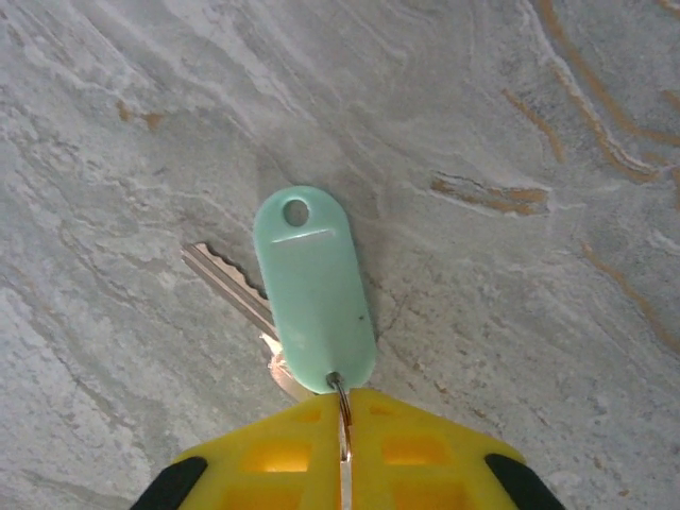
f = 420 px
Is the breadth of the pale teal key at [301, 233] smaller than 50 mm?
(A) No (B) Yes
(B)
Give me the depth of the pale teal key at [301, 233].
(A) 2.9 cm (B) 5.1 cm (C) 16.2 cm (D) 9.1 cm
(D)
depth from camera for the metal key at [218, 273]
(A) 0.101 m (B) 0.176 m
(A)
